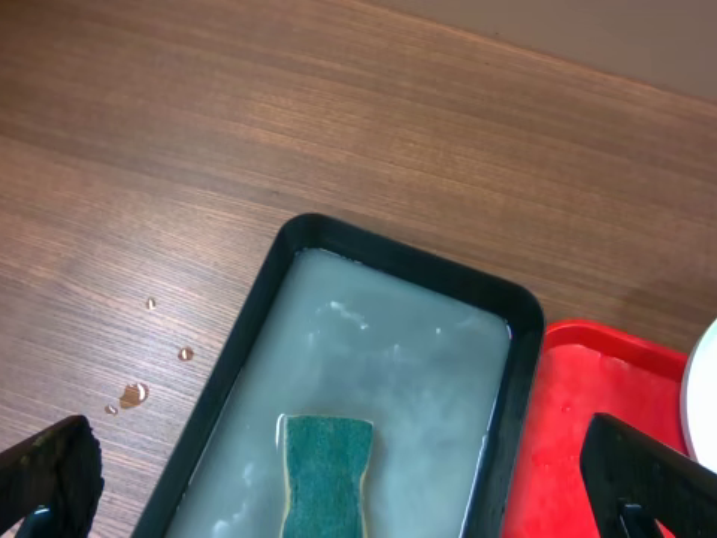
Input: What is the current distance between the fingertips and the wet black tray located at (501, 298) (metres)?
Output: Looks like 0.270 m.
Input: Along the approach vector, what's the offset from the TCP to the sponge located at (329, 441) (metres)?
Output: 0.146 m along the approach axis.
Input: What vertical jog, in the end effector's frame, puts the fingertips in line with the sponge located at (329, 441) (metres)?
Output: The gripper should go 0.149 m down.
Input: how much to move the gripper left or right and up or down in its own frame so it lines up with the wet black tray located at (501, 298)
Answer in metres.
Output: Shift 0.113 m right and 0.095 m down.
